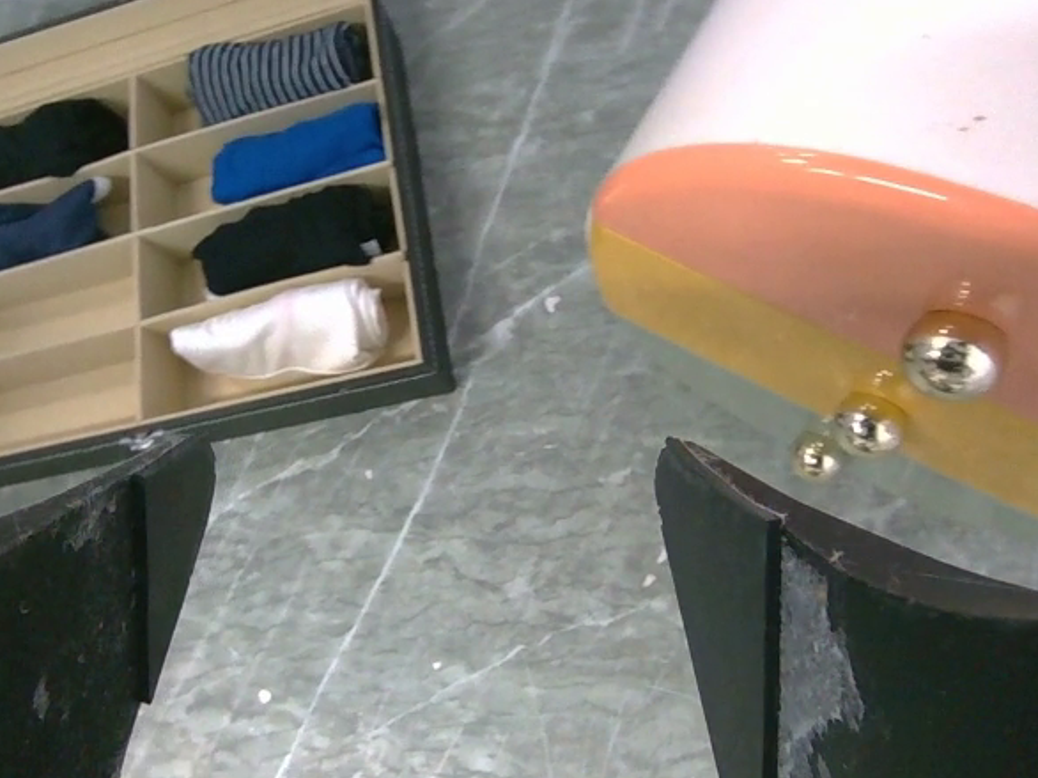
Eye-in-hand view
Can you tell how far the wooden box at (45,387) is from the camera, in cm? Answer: The distance between the lens and the wooden box at (45,387) is 49.4 cm.
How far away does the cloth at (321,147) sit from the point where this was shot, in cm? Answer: The depth of the cloth at (321,147) is 43.8 cm.
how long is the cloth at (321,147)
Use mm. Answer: Along its longest axis, the cloth at (321,147) measures 104 mm.
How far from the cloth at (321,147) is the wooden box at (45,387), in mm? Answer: Between the wooden box at (45,387) and the cloth at (321,147), the distance is 241 mm.
